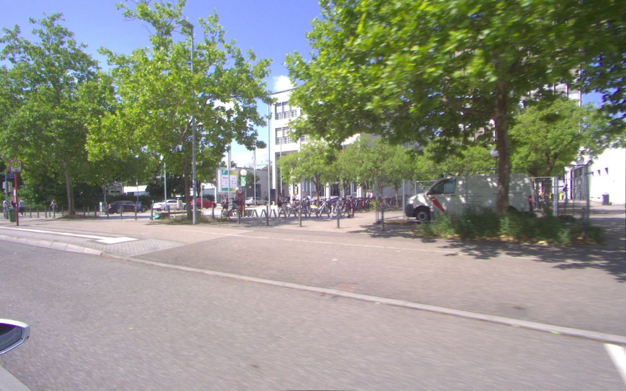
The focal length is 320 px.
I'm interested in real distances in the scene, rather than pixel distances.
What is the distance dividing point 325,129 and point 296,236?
3.43 meters

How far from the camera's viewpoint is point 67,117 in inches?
788

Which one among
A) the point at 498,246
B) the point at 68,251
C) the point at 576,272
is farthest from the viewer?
the point at 68,251

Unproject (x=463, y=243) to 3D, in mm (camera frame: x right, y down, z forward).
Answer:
(3824, 1036, 8165)

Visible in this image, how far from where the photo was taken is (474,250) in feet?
24.0

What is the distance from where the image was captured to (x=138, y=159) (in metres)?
24.9

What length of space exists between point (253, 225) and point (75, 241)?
19.5 ft

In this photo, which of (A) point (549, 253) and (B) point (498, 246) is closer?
(A) point (549, 253)

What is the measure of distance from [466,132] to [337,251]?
9495 mm

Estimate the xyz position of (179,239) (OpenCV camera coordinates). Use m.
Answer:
(-4.11, 1.14, 9.84)

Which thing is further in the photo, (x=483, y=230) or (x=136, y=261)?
(x=483, y=230)

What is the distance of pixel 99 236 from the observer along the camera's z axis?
34.3 feet

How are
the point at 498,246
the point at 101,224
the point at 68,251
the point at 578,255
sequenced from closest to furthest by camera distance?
the point at 578,255 < the point at 498,246 < the point at 68,251 < the point at 101,224

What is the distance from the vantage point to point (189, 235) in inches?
413

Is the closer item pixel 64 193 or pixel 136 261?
pixel 136 261

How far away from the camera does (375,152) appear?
25027 millimetres

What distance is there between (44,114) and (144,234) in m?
15.1

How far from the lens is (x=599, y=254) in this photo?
657 centimetres

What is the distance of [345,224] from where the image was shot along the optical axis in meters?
13.2

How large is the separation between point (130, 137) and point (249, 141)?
18.8 feet

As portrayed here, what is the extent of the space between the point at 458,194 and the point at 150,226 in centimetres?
1243

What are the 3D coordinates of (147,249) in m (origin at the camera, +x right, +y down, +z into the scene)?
(-4.37, 1.22, 8.44)

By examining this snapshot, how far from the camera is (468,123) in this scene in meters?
12.9
